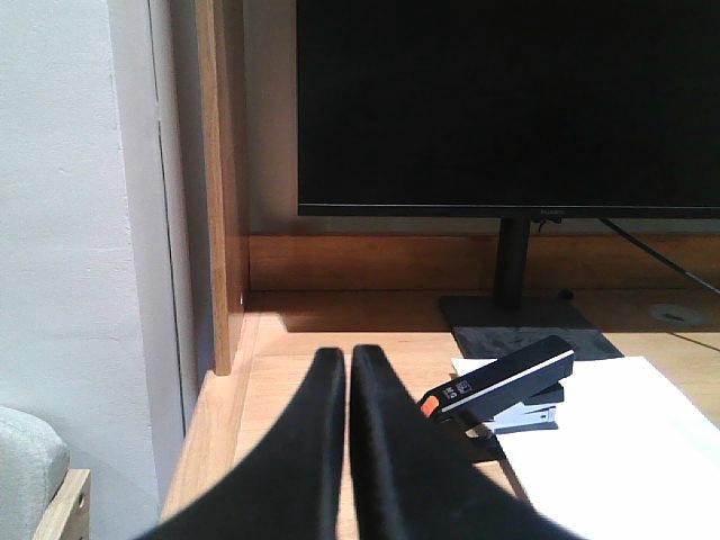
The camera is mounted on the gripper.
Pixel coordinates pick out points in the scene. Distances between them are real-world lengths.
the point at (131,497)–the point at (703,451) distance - 552 mm
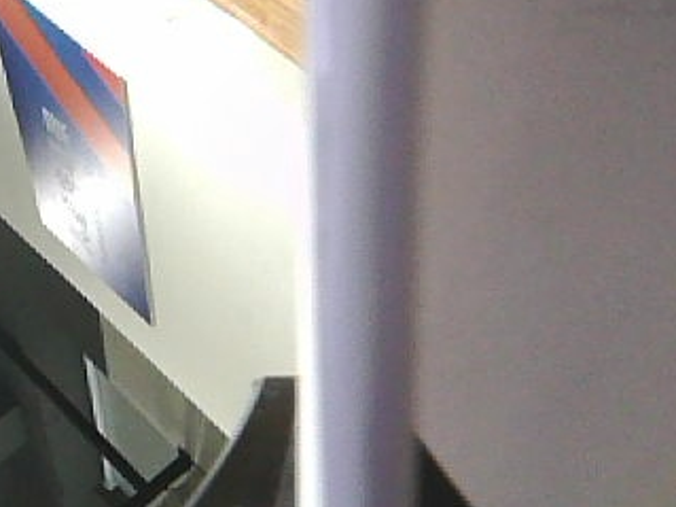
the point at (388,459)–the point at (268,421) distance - 14 mm
